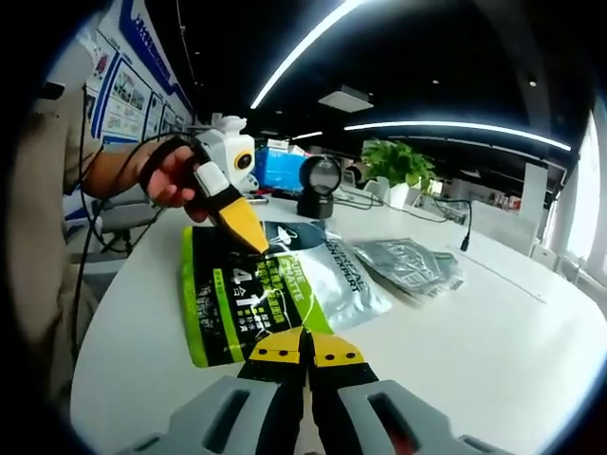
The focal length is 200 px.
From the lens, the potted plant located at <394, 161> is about 79.0 centimeters away.
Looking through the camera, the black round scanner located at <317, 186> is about 41.4 centimeters away.
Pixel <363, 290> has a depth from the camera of 16.6 centimeters.
